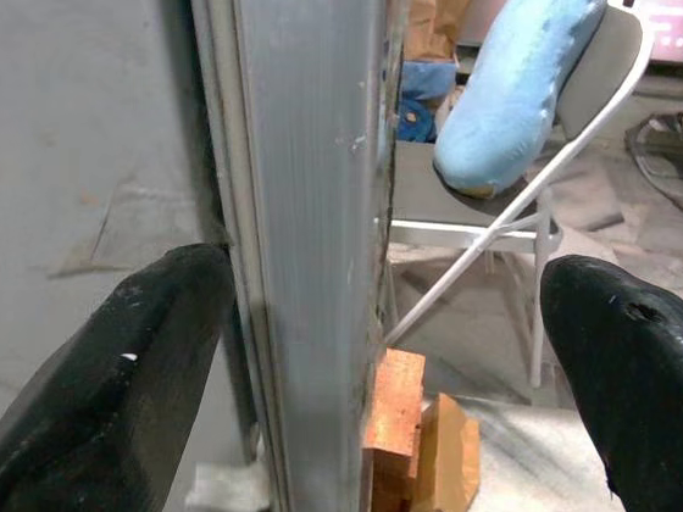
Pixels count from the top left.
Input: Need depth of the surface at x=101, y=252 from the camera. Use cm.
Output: 11.6 cm
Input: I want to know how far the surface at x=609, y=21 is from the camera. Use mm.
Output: 772 mm
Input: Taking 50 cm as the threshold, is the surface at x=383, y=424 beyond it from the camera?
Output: yes
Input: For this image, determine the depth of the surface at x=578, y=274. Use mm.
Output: 92 mm
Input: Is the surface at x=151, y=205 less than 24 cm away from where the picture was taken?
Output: yes
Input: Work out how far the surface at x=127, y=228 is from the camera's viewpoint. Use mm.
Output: 113 mm
